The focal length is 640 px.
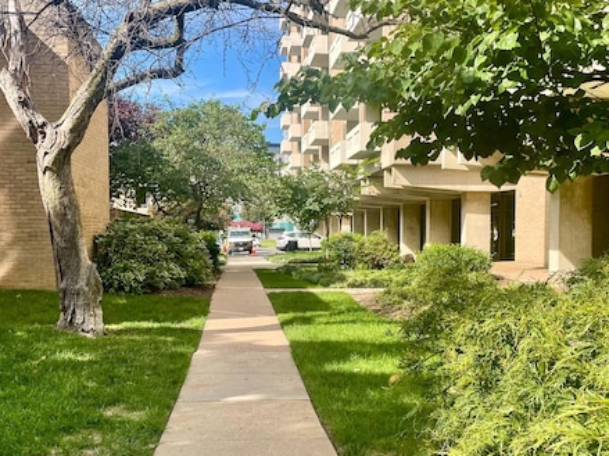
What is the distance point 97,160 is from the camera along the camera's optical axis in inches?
727

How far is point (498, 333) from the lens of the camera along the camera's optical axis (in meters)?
2.88

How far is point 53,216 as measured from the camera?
940 centimetres

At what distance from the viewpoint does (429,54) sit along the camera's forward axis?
4.28m

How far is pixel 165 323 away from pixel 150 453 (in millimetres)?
6506

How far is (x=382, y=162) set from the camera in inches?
786

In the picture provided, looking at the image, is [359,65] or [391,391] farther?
[391,391]

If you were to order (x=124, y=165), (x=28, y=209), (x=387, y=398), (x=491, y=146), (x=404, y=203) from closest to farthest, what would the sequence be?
(x=491, y=146) → (x=387, y=398) → (x=28, y=209) → (x=124, y=165) → (x=404, y=203)

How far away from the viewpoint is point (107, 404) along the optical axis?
6.01 metres

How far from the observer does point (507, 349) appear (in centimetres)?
278

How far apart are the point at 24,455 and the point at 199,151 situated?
66.9 feet

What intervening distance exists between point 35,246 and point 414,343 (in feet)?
39.8

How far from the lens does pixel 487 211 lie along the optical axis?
20950 mm

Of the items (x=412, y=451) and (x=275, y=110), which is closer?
(x=412, y=451)

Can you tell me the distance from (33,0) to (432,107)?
844cm

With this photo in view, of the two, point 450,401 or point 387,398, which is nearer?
point 450,401

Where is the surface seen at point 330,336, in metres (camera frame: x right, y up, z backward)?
(0.41, -1.68, -9.84)

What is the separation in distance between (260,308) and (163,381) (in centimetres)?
696

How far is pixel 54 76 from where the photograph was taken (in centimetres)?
1472

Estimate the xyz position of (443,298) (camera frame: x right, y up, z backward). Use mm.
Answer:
(843, -429, -3823)

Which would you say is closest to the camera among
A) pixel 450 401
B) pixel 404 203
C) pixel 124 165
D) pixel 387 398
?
pixel 450 401

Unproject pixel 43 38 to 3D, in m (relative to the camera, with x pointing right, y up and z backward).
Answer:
(-4.45, 3.24, -11.37)

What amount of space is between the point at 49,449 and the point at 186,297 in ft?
35.6
